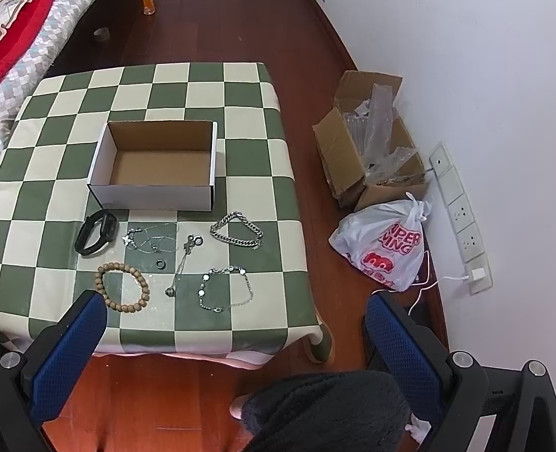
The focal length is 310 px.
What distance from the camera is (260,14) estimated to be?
60.79 inches

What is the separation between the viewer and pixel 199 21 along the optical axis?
55.83 inches

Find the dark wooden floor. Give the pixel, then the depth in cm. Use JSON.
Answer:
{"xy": [238, 12], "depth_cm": 151.7}

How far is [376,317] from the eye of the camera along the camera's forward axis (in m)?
0.10

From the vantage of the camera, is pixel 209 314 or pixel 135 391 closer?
pixel 209 314

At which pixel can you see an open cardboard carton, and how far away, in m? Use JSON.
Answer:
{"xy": [368, 143], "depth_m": 1.018}

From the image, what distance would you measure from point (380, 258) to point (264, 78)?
1.853 feet

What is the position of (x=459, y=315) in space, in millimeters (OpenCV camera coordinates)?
(543, 268, 776)

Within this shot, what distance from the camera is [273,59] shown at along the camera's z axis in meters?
1.35

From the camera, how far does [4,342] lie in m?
0.34

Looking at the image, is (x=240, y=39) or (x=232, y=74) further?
(x=240, y=39)

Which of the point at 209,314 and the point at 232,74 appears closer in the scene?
the point at 209,314

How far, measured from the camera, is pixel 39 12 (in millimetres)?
589

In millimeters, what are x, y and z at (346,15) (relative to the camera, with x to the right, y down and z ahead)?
(385, -1046, 1285)

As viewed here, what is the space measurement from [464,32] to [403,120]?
1.382ft

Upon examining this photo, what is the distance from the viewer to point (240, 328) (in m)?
0.40

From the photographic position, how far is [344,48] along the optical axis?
1377mm

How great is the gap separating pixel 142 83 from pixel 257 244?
0.42 meters

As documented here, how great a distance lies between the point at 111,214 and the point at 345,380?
0.40 m
